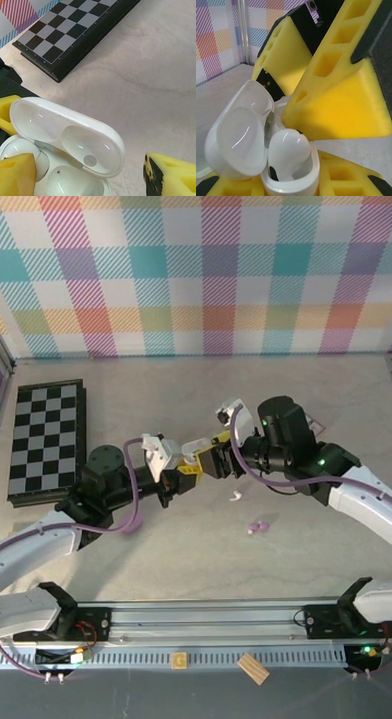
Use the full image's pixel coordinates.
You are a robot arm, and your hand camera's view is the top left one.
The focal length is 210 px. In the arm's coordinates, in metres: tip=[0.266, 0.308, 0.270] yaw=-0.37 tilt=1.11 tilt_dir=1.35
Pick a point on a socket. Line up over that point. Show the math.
Socket: at (78, 193)
Spot straight below the gripper: (89, 163)
Error right in the picture ≈ -0.005 m
Error up in the picture ≈ -0.012 m
Picture right, in the arm's axes = (cos(yaw), sin(yaw)) = (cos(-0.37), sin(-0.37)) = (0.932, -0.362)
Picture up, in the arm's axes = (-sin(yaw), cos(yaw)) = (0.362, 0.932)
Move = error right * picture right + error up * picture up = -0.005 * (0.932, -0.362) + (-0.012) * (0.362, 0.932) = (-0.009, -0.009) m
New position = tip + move = (0.266, 0.308) + (-0.009, -0.009) = (0.257, 0.299) m
Distance to move = sqrt((-0.009)^2 + (-0.009)^2) = 0.013 m
Lined up before moving (within 0.02 m)? 0.013 < 0.02, so yes
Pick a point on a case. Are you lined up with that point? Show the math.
Case: at (73, 135)
Spot straight below the gripper: (89, 163)
Error right in the picture ≈ -0.004 m
Error up in the picture ≈ 0.009 m
Picture right, in the arm's axes = (cos(yaw), sin(yaw)) = (cos(-0.37), sin(-0.37)) = (0.932, -0.362)
Picture up, in the arm's axes = (-sin(yaw), cos(yaw)) = (0.362, 0.932)
Move = error right * picture right + error up * picture up = -0.004 * (0.932, -0.362) + 0.009 * (0.362, 0.932) = (0.000, 0.010) m
New position = tip + move = (0.266, 0.308) + (0.000, 0.010) = (0.266, 0.318) m
Distance to move = sqrt(0.000^2 + 0.010^2) = 0.010 m
Lined up (within 0.02 m)? 0.010 < 0.02, so yes
